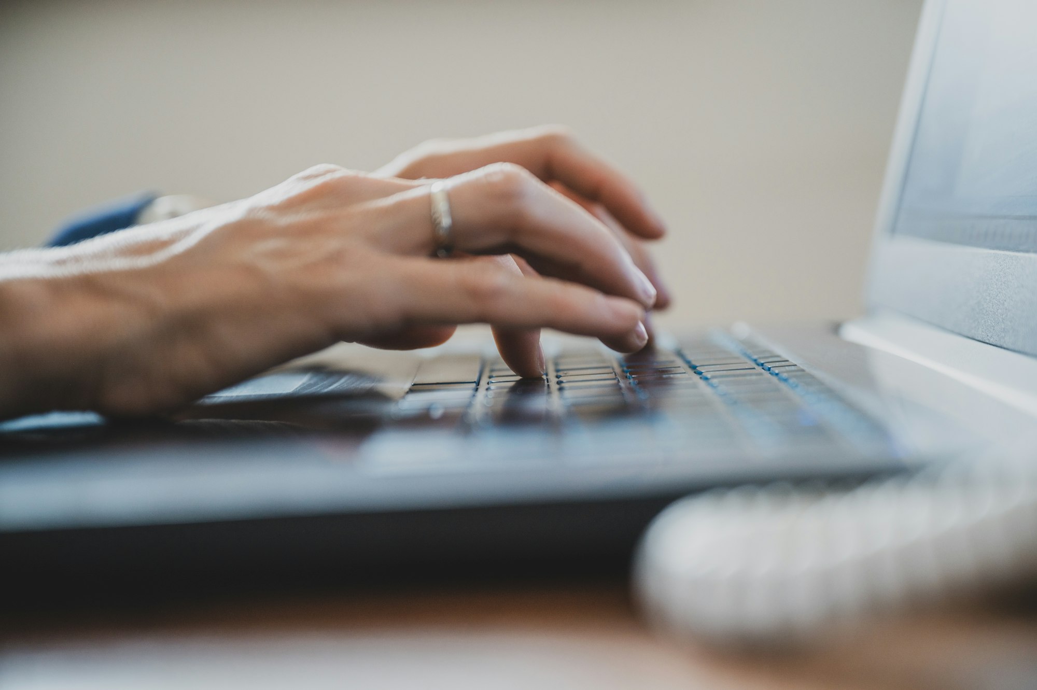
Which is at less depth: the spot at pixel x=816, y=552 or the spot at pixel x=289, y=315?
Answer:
the spot at pixel x=816, y=552
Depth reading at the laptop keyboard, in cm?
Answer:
about 23 cm
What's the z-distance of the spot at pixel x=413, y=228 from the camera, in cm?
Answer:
about 24 cm
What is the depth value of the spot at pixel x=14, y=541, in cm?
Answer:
about 16 cm
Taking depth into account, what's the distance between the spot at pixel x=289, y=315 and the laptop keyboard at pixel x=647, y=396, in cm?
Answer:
about 9 cm
